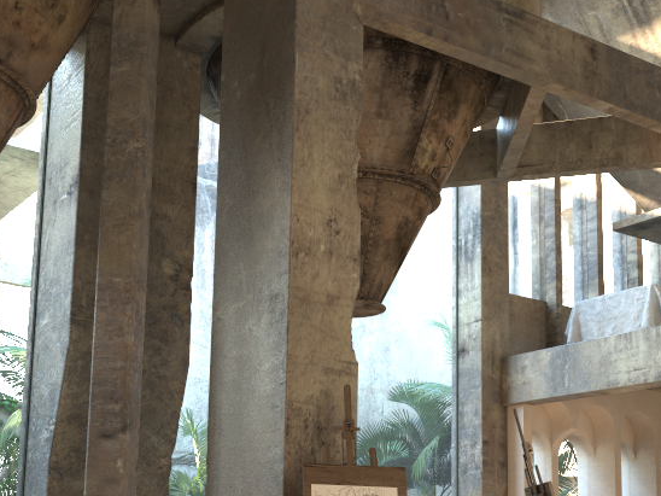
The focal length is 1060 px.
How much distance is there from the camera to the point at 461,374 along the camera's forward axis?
15957 millimetres

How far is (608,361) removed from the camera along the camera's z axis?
14.3 metres

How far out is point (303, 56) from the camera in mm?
8042

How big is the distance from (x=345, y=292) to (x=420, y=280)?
2137 inches

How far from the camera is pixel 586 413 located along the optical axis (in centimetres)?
1685

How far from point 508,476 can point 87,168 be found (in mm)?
8062

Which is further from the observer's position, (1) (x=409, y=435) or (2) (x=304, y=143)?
(1) (x=409, y=435)

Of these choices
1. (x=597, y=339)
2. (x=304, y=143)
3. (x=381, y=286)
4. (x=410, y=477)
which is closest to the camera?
(x=304, y=143)

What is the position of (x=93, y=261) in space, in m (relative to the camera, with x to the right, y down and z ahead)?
(-2.36, 0.13, 10.50)

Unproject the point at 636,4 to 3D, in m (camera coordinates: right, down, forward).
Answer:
(4.24, -3.35, 15.82)

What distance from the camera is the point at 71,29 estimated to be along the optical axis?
32.0 feet

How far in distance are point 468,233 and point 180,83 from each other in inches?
247

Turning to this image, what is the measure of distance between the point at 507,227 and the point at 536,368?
2405 mm

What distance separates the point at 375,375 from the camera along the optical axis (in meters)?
59.1

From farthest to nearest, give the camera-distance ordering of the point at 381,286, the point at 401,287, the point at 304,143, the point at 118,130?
the point at 401,287, the point at 381,286, the point at 118,130, the point at 304,143

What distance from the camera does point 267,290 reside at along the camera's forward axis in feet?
25.3

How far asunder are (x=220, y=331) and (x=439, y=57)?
172 inches

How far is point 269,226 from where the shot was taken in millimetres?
7853

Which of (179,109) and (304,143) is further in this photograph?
(179,109)

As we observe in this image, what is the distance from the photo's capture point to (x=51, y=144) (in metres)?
11.5

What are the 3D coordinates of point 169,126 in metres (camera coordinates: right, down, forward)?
(-1.71, -1.28, 11.41)

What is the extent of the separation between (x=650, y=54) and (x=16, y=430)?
35.5m

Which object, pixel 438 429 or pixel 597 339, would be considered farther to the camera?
pixel 438 429
